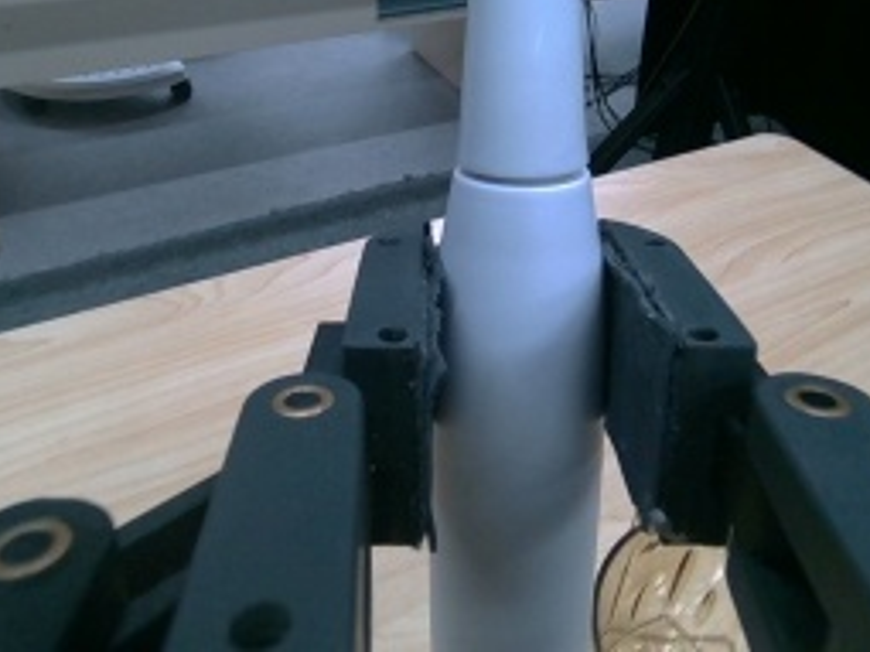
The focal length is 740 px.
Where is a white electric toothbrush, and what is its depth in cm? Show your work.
Location: (520, 428)
Edges: (441, 242), (598, 242)
Apparent span = 598 - 441 = 157 px
Physical span ~ 2.0 cm
Depth = focal length * physical span / apparent span = 740 * 2.0 / 157 = 9.4 cm
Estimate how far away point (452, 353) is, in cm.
9.8
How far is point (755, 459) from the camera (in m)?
0.070
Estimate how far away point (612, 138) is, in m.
1.413
